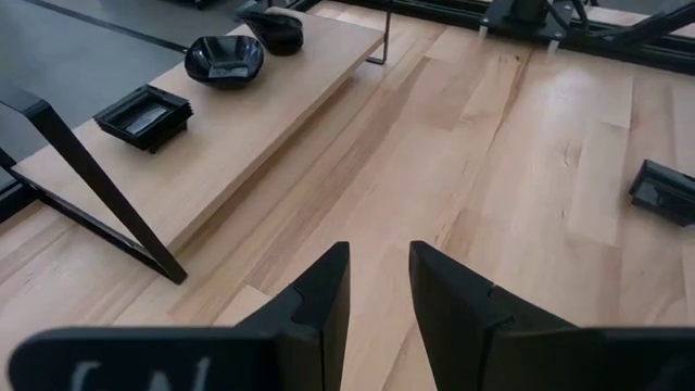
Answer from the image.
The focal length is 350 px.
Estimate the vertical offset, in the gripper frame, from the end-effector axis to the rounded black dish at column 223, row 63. It's 6.4 centimeters up in the gripper's frame.
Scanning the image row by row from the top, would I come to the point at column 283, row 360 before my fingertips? No.
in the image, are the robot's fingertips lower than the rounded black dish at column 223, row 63 Yes.
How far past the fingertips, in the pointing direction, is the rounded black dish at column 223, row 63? Roughly 32.0 centimeters.
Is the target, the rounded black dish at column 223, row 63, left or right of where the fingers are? Pretty sure it's left.
